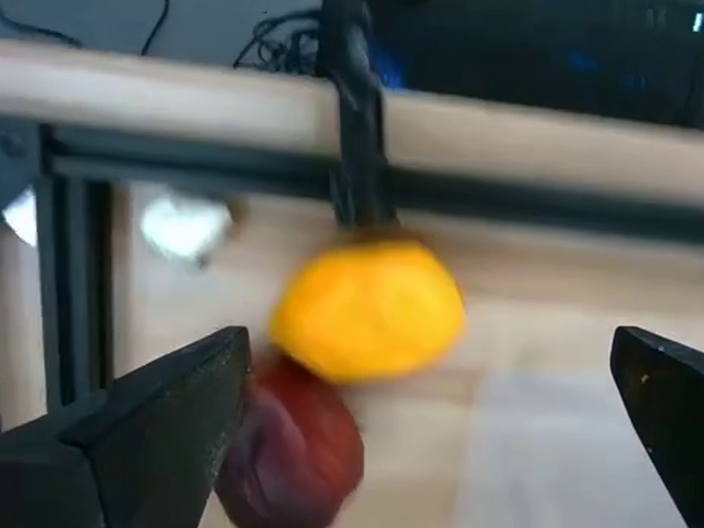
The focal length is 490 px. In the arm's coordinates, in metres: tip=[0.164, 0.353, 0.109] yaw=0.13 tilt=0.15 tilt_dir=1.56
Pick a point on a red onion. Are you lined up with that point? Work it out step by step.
Red onion: at (289, 448)
Where the gripper would land: (417, 282)
Gap right in the picture: about -0.049 m
Gap up in the picture: about -0.065 m
Picture right, in the arm's axes = (cos(yaw), sin(yaw)) = (cos(0.13), sin(0.13)) = (0.992, 0.130)
Picture up, in the arm's axes = (-sin(yaw), cos(yaw)) = (-0.130, 0.992)
Move = gap right * picture right + gap up * picture up = -0.049 * (0.992, 0.130) + (-0.065) * (-0.130, 0.992) = (-0.040, -0.071) m
Target = tip + move = (0.164, 0.353) + (-0.040, -0.071) = (0.124, 0.282) m
Distance to move = sqrt((-0.040)^2 + (-0.071)^2) = 0.081 m
Lined up (within 0.02 m)? 0.081 >= 0.02, so no
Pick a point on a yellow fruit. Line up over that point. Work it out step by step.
Yellow fruit: at (367, 310)
Where the gripper would land: (417, 282)
Gap right in the picture: about -0.017 m
Gap up in the picture: about -0.010 m
Picture right, in the arm's axes = (cos(yaw), sin(yaw)) = (cos(0.13), sin(0.13)) = (0.992, 0.130)
Picture up, in the arm's axes = (-sin(yaw), cos(yaw)) = (-0.130, 0.992)
Move = gap right * picture right + gap up * picture up = -0.017 * (0.992, 0.130) + (-0.010) * (-0.130, 0.992) = (-0.016, -0.012) m
Target = tip + move = (0.164, 0.353) + (-0.016, -0.012) = (0.148, 0.341) m
Distance to move = sqrt((-0.016)^2 + (-0.012)^2) = 0.02000 m
Already lined up (within 0.02 m)? 0.02000 >= 0.02, so no
